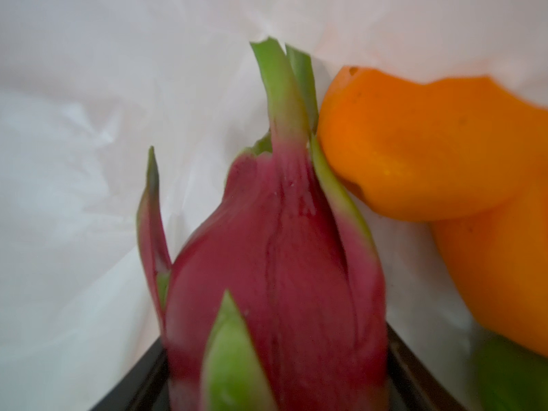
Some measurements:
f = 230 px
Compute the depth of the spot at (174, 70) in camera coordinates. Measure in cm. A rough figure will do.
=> Close to 15 centimeters.
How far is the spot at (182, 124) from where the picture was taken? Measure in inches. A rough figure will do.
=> About 6 inches from the camera.
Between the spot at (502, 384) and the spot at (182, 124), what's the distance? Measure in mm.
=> Roughly 200 millimeters in a straight line.
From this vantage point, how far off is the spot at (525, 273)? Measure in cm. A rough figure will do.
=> Roughly 7 centimeters.
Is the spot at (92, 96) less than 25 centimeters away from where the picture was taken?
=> Yes
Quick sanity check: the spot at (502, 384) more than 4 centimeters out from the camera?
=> Yes
